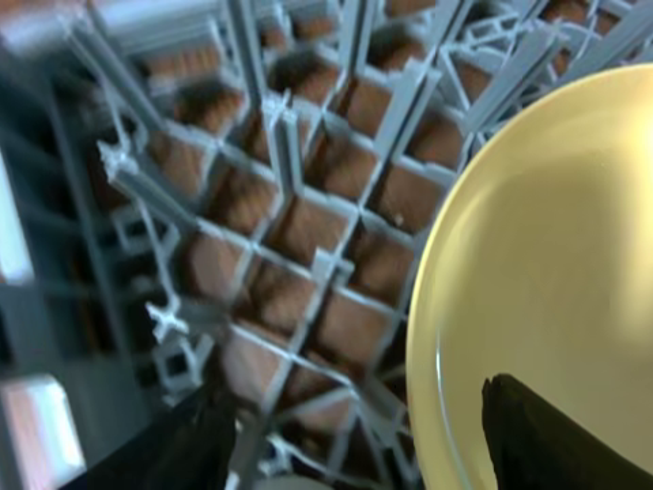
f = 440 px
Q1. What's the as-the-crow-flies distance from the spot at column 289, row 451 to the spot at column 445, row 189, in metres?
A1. 0.151 m or so.

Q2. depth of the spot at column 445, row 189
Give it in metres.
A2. That's 0.234 m.

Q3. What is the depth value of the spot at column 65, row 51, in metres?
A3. It's about 0.220 m away.

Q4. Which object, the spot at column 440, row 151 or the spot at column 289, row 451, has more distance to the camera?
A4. The more distant is the spot at column 440, row 151.

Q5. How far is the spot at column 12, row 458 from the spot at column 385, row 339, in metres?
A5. It comes to 0.150 m.

